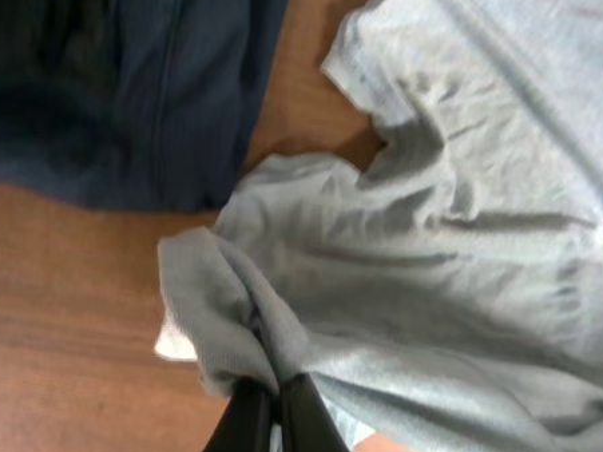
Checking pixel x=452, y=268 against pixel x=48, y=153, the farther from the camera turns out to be pixel x=452, y=268.
